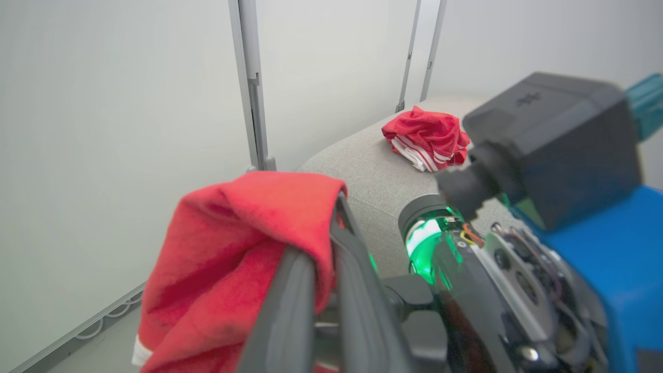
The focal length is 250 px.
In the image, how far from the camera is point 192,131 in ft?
1.943

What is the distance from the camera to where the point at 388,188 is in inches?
19.09

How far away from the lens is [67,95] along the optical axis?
1.292ft

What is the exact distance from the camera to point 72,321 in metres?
0.498

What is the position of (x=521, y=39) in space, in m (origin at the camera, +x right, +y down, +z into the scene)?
(0.834, -0.608, 1.068)

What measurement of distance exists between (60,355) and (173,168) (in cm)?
49.7

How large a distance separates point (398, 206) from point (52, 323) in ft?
2.356

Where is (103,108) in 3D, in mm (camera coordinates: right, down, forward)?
(-406, -127, 440)

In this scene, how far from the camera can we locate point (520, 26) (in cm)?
105.1

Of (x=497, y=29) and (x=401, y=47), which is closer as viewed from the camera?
(x=497, y=29)

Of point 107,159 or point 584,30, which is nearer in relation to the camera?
point 107,159

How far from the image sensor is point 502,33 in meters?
1.106

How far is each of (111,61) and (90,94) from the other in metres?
0.067

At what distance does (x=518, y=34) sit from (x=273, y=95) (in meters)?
1.103

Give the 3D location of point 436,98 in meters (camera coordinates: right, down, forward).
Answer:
(0.473, -0.357, 1.116)

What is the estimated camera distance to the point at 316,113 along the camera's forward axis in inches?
37.71

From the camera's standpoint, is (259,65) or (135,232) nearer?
(135,232)

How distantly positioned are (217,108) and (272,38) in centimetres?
24.5

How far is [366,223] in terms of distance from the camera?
1.526 feet

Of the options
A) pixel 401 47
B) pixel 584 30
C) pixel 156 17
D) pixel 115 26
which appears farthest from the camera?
pixel 401 47

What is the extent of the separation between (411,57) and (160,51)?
1.316m

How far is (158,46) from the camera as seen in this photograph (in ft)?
1.564

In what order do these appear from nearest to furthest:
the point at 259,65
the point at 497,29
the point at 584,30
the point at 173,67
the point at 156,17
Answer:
the point at 156,17, the point at 173,67, the point at 259,65, the point at 584,30, the point at 497,29
